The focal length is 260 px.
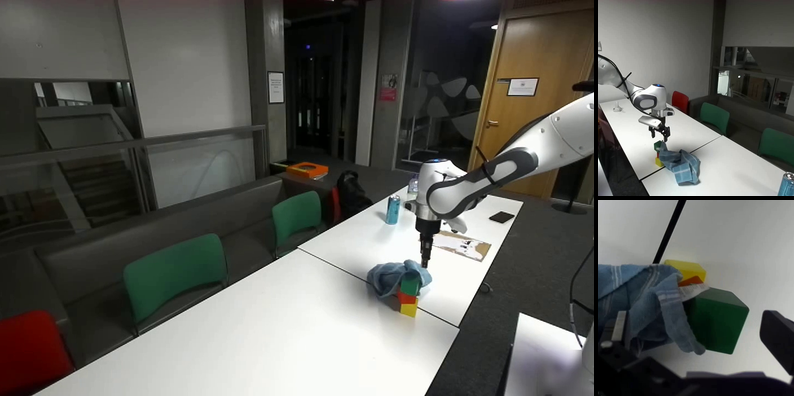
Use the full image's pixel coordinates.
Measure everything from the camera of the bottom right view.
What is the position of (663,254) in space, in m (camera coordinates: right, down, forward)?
(-0.047, -0.063, 0.363)

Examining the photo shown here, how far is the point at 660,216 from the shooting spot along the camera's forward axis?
13.52 inches

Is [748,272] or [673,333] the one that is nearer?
[673,333]

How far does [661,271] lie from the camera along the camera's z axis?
321mm

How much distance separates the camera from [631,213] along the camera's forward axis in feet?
1.100

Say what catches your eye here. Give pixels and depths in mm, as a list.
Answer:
- yellow block (688, 269): 332 mm
- green block (720, 321): 248 mm

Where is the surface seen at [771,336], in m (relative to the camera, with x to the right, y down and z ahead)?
(0.044, 0.023, 0.163)

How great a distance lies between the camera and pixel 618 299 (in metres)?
0.343

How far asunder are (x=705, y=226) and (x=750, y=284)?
111 millimetres

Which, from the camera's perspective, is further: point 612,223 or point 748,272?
point 748,272

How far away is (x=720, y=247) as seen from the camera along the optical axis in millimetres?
373

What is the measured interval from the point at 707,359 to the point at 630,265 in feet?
0.676

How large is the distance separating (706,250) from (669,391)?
30.4 cm

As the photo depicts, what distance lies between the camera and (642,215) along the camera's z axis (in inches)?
13.34

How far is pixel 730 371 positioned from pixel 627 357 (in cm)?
37.0

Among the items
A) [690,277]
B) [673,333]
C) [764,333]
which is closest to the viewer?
[764,333]

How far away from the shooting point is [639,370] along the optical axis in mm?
91

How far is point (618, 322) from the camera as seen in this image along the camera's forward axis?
13.4 centimetres
